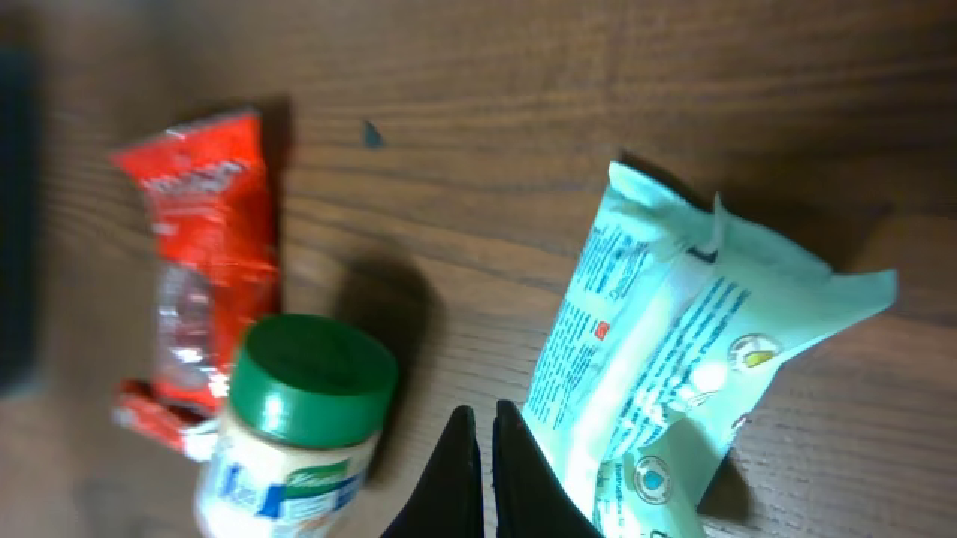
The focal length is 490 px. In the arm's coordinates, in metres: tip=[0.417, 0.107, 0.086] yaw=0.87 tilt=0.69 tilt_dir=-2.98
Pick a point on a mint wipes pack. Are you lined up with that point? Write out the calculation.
Mint wipes pack: at (703, 299)
Going straight down, the gripper lands at: (588, 378)
Offset right in the image ≈ 0.033 m
Offset up in the image ≈ 0.026 m
Image right, in the arm's axes = (cos(yaw), sin(yaw)) = (cos(0.87), sin(0.87)) = (0.645, 0.764)
Image up, in the arm's axes = (-sin(yaw), cos(yaw)) = (-0.764, 0.645)
Move = offset right · image right + offset up · image up = 0.033 · (0.645, 0.764) + 0.026 · (-0.764, 0.645) = (0.001, 0.042) m
Goal = tip + move = (0.417, 0.107) + (0.001, 0.042) = (0.418, 0.149) m
Distance to move = √(0.001² + 0.042²) = 0.042 m
Lined up (within 0.02 m)? 0.042 ≥ 0.02, so no
